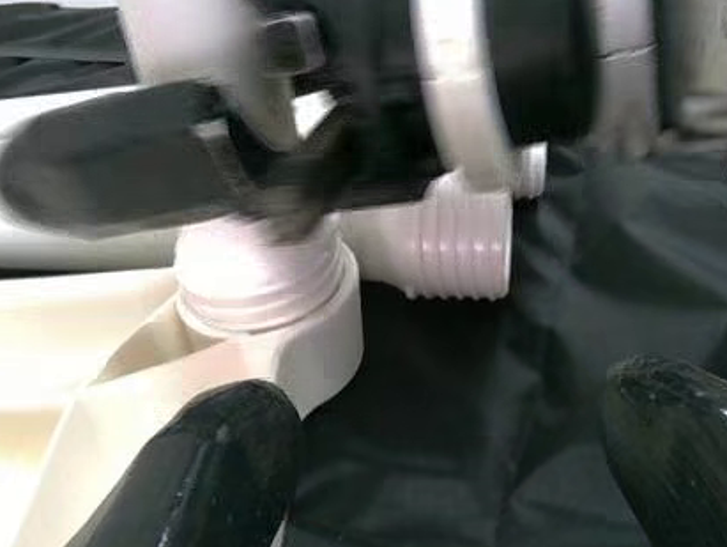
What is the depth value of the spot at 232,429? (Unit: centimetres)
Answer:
8.2 cm.
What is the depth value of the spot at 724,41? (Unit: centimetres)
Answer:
12.1 cm.
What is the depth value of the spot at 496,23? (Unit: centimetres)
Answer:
12.7 cm.
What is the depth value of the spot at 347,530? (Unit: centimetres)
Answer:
18.2 cm.
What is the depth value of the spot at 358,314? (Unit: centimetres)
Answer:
21.4 cm.
